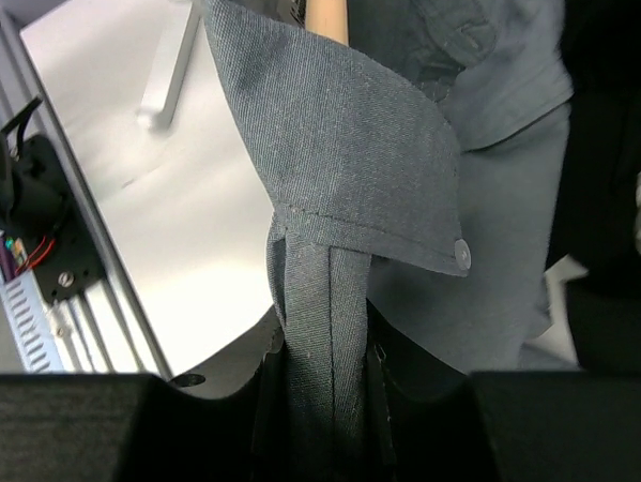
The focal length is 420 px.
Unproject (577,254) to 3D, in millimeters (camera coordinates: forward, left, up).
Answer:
(350, -219, -12)

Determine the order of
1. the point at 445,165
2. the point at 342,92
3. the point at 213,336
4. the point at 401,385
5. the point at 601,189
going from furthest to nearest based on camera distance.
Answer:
the point at 213,336 > the point at 601,189 > the point at 445,165 > the point at 342,92 > the point at 401,385

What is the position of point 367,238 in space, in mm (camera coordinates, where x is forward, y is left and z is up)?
(102, -11, 1)

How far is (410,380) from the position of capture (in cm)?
7.1

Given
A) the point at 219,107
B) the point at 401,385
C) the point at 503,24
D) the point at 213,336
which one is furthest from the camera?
the point at 219,107

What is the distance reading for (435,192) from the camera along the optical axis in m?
0.121

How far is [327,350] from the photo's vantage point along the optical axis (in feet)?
0.317

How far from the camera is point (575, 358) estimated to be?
1.121ft

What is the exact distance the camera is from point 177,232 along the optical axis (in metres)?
0.438

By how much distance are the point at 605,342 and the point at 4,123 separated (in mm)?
677

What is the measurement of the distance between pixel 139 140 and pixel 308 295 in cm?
44.3

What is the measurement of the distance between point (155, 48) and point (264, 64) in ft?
1.575

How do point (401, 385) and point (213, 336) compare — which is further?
point (213, 336)

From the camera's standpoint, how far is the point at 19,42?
541mm

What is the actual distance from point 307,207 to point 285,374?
0.130 ft

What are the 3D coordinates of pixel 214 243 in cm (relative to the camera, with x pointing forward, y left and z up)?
(42.7, 10.7, -0.3)

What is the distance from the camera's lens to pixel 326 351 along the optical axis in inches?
3.80

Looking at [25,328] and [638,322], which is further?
[25,328]

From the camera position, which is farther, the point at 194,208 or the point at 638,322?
the point at 194,208

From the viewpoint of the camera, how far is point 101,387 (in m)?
0.034

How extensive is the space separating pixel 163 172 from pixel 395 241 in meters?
0.404

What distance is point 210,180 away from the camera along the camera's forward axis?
17.54 inches

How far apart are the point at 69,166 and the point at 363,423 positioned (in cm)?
50.1
